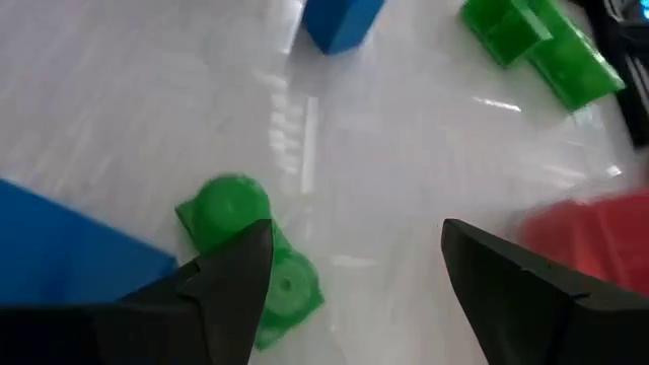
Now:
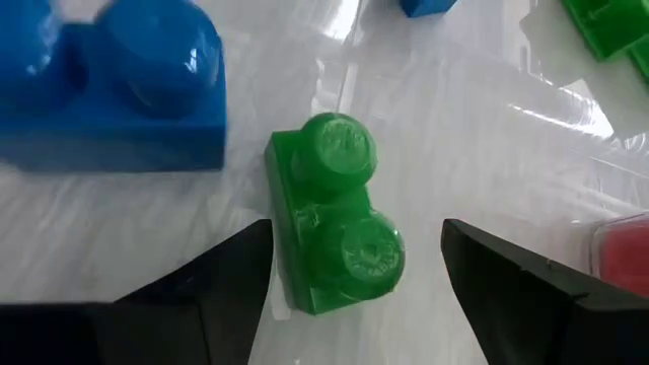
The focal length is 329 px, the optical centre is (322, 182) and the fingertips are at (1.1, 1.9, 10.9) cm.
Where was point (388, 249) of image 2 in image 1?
[304, 281]
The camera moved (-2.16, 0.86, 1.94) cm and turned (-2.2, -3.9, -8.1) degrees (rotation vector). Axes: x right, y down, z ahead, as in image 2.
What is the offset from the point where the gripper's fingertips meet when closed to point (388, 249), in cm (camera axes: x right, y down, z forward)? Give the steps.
Match in image 1: (304, 281)
Lens distortion: small
With the camera's turn undone = (304, 281) rotated by (2.2, 3.9, 8.1) degrees = (314, 265)
Shift in x = 314 − 388 = -74 px
Pixels from centre = 314 − 322 = -8 px
Depth = (focal length × move right − pixels from centre × move ahead) / shift = (329 × (-2.16) − (-8) × 1.94) / (-74) = (-710.64 − (-15.52)) / (-74) = -695.12 / (-74) = 9.4 cm
Right of the camera = (x − centre x) × depth / focal length = (388 − 322) × 9.4 / 329 = 1.9 cm
Down from the camera = (y − centre y) × depth / focal length = (249 − 182) × 9.4 / 329 = 1.9 cm
From the fingertips = (right, down, depth) − fingertips = (1.9, 1.9, 9.4) − (1.1, 1.9, 10.9) = (0.8, 0.0, -1.5) cm
Between the fingers? yes
